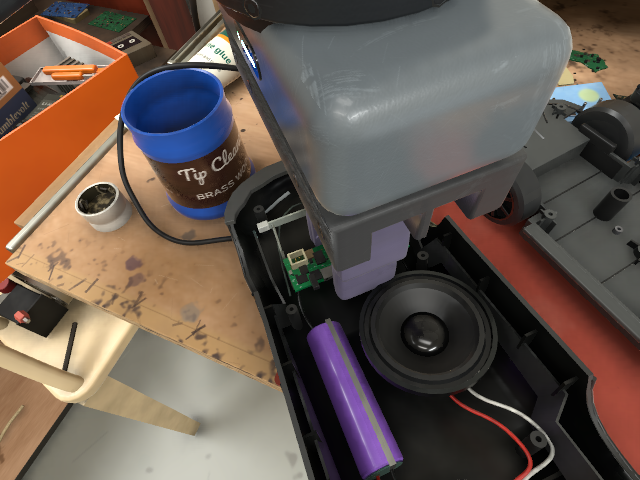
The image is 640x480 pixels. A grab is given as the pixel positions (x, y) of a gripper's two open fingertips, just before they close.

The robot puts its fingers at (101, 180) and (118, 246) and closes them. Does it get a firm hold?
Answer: Yes

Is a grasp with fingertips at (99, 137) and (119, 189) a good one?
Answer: No

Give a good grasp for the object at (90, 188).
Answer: [[91, 254], [113, 175]]

